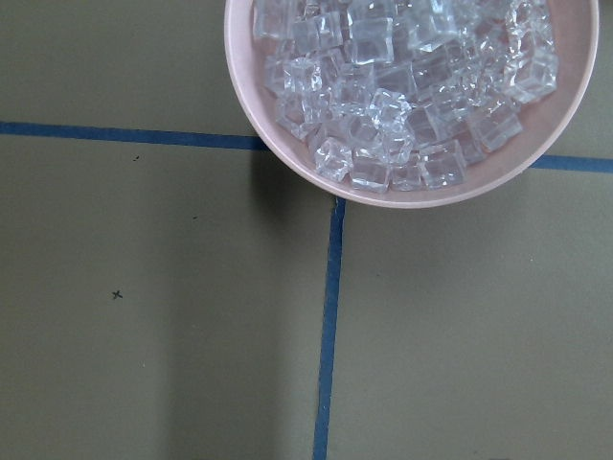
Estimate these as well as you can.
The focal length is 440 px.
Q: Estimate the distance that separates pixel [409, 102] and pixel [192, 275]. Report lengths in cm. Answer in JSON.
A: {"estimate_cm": 20}
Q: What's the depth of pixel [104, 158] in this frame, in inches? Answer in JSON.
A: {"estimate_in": 14}
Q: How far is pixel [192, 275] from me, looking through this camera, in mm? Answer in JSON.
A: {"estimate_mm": 347}
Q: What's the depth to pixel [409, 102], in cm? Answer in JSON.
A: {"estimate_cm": 28}
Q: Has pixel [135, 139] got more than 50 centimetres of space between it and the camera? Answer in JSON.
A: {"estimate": false}
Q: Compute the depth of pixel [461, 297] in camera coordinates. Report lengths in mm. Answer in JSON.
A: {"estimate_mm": 335}
